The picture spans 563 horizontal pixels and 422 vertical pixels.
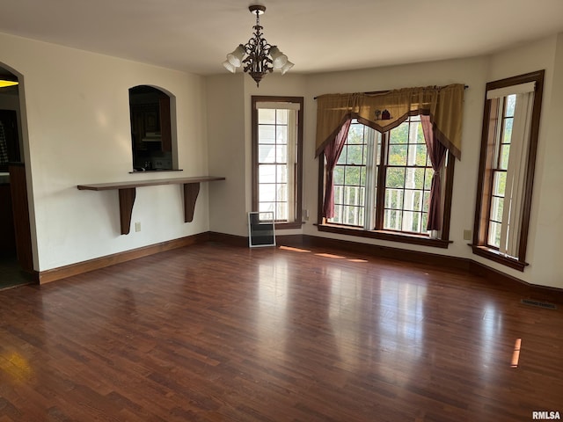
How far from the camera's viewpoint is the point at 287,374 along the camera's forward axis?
254 cm

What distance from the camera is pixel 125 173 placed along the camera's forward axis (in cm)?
509

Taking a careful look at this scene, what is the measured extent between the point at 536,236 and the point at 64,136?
5267mm

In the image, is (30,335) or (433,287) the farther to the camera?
(433,287)

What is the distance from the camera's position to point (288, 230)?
6109 millimetres

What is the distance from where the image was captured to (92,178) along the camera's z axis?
4691 millimetres

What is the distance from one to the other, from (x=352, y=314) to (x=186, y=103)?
4.06 meters

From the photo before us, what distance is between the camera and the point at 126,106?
501 centimetres

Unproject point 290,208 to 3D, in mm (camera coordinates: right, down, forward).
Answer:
(148, -35, 6086)

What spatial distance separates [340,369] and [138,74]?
4.51 meters

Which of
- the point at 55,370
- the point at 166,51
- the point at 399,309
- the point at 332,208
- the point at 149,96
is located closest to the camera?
the point at 55,370

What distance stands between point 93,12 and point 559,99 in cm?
439

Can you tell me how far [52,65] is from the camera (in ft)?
13.7

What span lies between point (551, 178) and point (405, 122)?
1.90 meters

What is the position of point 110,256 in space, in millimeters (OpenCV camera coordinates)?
(-2241, 593, 4984)

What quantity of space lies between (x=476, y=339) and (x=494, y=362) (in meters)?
0.34

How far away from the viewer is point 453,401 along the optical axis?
228 centimetres

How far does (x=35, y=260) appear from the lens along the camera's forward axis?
167 inches

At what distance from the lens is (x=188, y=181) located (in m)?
5.50

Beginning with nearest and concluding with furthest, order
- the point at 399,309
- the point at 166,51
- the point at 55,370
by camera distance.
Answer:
the point at 55,370 → the point at 399,309 → the point at 166,51

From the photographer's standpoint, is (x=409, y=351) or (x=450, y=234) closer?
(x=409, y=351)

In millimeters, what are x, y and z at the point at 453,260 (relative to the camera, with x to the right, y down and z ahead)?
(2263, 654, 5008)

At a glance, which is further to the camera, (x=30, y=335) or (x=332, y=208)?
(x=332, y=208)
